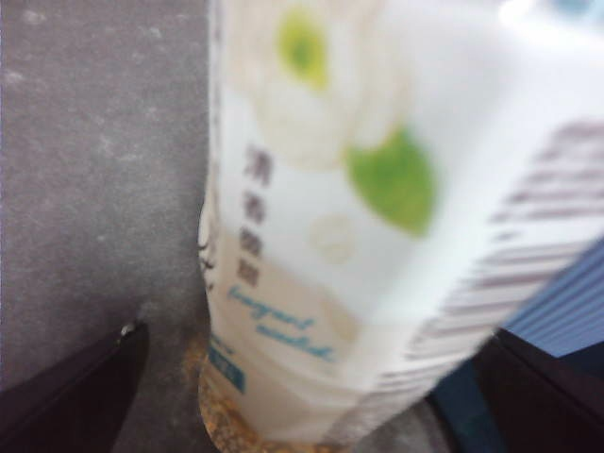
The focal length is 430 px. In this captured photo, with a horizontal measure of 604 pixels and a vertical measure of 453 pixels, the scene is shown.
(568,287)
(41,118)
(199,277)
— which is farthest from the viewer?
(41,118)

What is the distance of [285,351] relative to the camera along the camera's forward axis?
6.8cm

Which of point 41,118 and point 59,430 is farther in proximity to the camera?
point 41,118

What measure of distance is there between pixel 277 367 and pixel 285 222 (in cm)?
3.5

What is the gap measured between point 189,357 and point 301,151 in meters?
0.15

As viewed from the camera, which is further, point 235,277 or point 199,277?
point 199,277

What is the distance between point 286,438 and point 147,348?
0.160 feet

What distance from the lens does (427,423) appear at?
0.18m

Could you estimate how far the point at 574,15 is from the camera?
36 mm

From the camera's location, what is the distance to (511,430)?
100 mm

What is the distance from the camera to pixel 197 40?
1.034 feet

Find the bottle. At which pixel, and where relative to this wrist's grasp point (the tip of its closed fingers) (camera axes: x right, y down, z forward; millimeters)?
[377, 237], offset (6, -29, -81)

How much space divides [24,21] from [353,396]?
344mm

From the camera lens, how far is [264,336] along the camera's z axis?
68mm

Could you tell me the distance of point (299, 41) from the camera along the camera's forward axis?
0.04 m

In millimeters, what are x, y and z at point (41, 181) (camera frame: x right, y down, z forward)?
(-133, -23, 215)

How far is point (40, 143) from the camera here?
22.9cm

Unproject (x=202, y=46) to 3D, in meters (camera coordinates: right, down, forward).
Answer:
(-0.077, -0.131, 0.311)
